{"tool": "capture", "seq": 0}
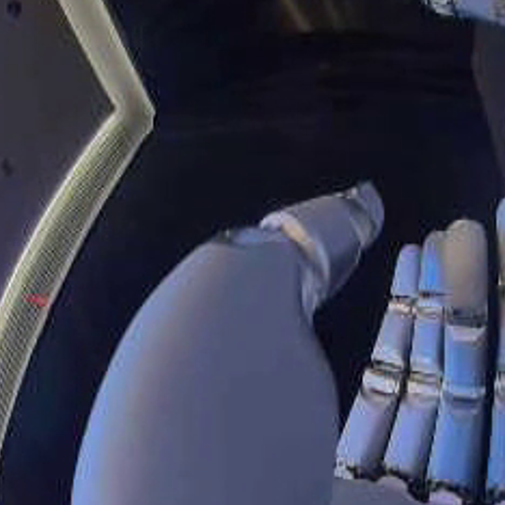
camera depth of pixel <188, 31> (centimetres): 108
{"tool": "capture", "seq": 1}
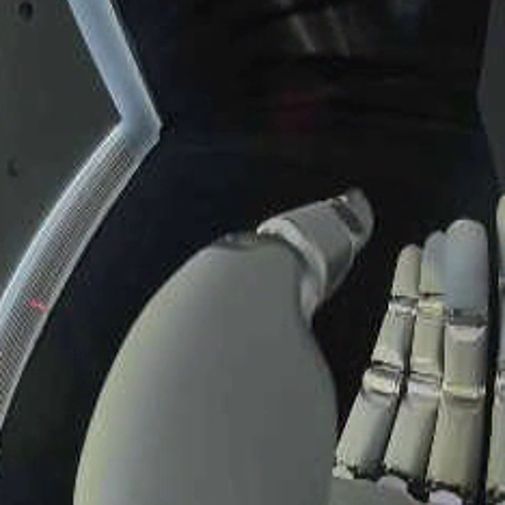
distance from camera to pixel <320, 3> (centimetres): 81
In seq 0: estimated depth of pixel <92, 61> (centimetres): 113
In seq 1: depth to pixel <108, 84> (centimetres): 120
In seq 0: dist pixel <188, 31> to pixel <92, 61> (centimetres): 45
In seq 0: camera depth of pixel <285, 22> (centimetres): 92
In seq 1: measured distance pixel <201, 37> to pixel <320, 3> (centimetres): 48
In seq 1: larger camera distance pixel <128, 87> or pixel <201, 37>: pixel <128, 87>
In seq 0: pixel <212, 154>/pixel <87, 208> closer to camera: pixel <212, 154>
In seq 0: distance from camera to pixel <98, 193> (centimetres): 136
